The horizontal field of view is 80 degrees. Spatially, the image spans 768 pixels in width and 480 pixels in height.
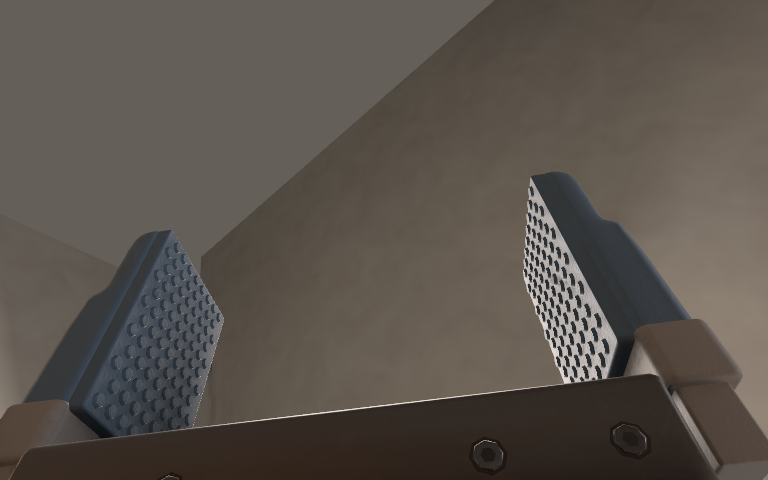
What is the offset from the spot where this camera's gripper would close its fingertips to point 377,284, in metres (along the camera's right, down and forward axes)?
(-0.056, 0.429, 4.299)

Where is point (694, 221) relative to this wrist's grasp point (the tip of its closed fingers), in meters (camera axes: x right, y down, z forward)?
(2.018, -0.124, 2.818)

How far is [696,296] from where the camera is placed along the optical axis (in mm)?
2734

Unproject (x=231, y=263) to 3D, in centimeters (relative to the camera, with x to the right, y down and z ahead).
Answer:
(-214.3, 33.0, 639.8)

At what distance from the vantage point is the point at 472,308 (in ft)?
11.952

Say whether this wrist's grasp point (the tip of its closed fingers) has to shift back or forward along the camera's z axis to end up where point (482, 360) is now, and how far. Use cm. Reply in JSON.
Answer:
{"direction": "forward", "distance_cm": 323.9}

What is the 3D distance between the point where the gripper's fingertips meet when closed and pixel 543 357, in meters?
3.272

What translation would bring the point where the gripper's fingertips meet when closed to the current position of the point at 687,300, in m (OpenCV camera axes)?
(1.841, 0.361, 2.621)

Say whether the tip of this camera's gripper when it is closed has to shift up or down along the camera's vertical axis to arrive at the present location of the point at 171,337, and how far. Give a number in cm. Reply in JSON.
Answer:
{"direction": "down", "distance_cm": 2.0}

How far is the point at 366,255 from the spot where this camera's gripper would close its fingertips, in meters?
4.613

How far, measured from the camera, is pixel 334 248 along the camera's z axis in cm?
512.8

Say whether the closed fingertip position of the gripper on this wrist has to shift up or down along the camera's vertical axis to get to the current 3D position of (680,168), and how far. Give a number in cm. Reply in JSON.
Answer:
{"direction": "up", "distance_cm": 50.3}

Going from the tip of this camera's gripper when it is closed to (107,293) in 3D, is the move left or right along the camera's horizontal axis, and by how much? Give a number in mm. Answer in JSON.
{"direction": "left", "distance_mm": 56}

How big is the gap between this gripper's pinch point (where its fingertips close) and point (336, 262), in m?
4.885

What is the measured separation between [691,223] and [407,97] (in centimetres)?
368.0

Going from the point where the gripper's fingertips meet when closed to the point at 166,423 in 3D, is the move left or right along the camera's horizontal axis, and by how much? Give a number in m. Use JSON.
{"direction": "left", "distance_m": 0.044}

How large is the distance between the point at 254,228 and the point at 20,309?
2917 mm

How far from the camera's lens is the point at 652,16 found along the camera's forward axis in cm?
399.2

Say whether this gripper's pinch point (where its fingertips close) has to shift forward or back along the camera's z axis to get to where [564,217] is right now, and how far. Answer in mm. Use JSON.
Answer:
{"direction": "back", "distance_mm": 30}

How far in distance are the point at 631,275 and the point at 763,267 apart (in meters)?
3.296
